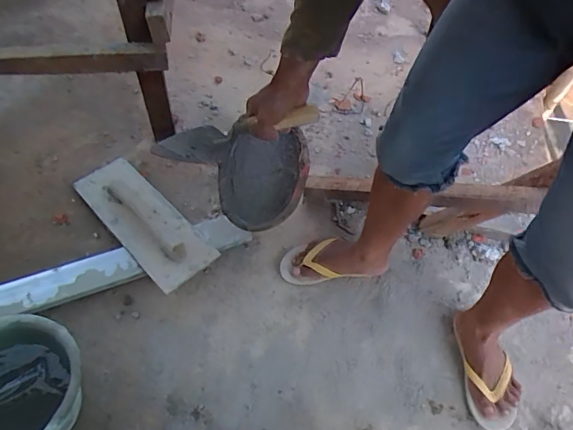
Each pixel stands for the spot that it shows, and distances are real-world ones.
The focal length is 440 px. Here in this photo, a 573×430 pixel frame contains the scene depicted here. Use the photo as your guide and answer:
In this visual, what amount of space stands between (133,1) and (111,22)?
33.84 inches

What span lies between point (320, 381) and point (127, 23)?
2.768 feet

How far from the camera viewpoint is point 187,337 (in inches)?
38.56

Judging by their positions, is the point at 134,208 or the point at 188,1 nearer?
the point at 134,208

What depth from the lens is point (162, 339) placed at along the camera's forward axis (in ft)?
3.208

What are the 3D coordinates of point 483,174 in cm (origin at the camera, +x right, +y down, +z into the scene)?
(56.9, -11.8, 125.1)

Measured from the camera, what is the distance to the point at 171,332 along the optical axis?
988 millimetres

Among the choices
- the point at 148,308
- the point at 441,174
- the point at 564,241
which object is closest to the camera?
the point at 564,241

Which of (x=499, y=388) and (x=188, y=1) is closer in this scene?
(x=499, y=388)

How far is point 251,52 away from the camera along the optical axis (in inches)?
57.45

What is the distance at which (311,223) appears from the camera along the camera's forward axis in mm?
1130

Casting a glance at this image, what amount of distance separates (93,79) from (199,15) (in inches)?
17.22

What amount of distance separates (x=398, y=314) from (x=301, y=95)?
0.586m

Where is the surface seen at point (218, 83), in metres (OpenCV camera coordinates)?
(-0.212, -0.412, 1.375)

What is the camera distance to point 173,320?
0.999 m

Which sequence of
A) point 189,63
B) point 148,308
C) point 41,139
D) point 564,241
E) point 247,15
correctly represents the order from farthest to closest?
point 247,15 → point 189,63 → point 41,139 → point 148,308 → point 564,241

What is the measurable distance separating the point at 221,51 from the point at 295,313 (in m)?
0.903

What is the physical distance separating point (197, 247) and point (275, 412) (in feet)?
1.296

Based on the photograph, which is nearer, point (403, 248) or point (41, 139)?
point (403, 248)

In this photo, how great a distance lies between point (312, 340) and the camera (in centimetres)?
98.1

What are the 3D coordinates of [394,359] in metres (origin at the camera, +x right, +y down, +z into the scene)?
(0.237, 0.316, 0.961)

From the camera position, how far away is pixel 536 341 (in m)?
0.996

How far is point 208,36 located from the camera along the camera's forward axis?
1467mm
